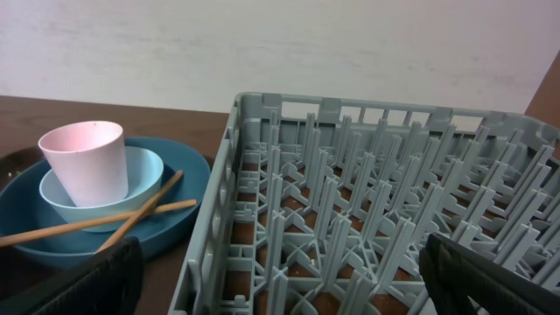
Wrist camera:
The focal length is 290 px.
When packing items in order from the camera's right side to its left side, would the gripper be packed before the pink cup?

Yes.

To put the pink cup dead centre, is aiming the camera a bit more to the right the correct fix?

No.

